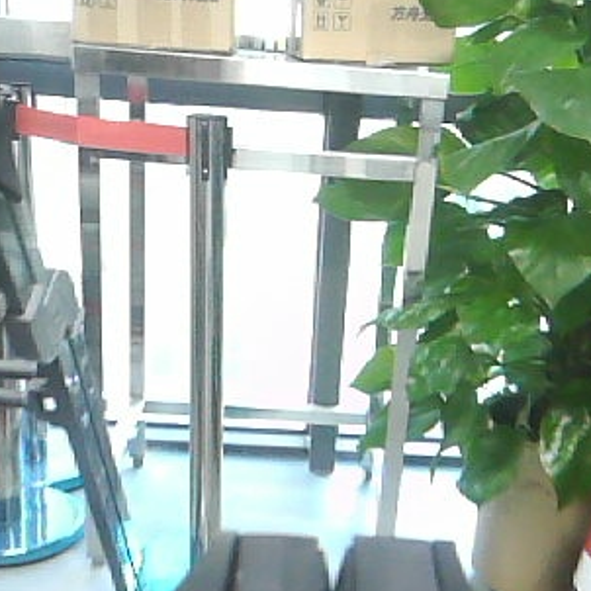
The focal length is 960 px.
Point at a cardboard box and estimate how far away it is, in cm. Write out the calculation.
Location: (167, 8)
Endpoints: (75, 10), (233, 10)
Size in pixels = 233 - 75 = 158 px
Physical size ~ 24.6 cm
Distance = focal length * physical size / size in pixels = 960 * 24.6 / 158 = 149.5 cm
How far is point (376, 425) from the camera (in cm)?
178.6
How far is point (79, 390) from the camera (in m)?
1.20
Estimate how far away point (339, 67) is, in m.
1.53
